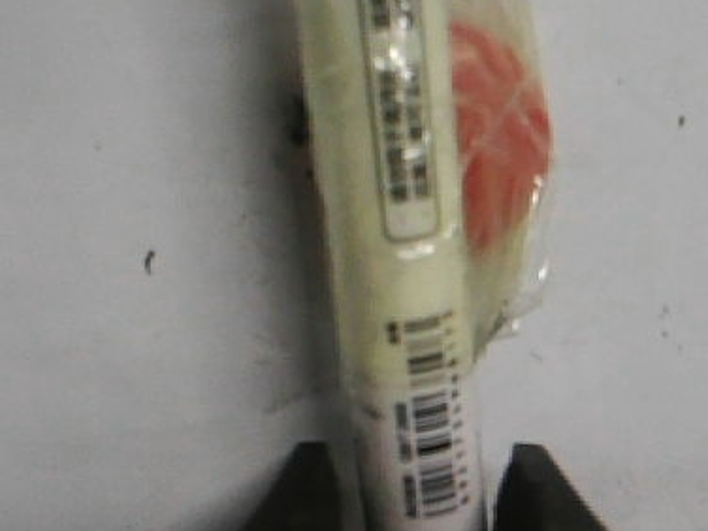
lens-to-spot at pixel 693,332 distance (cm) = 14
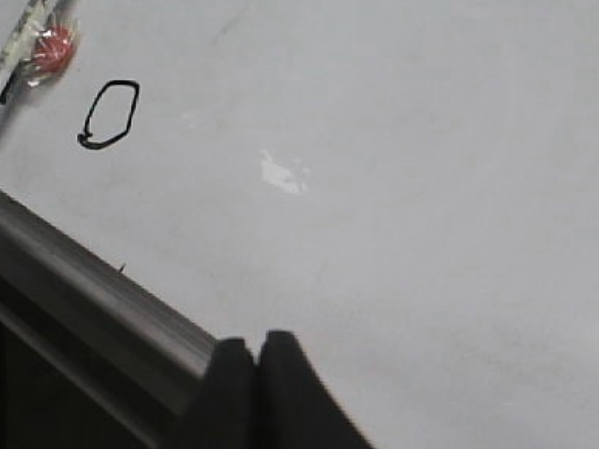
lens-to-spot at pixel 422,77 distance (cm) = 33
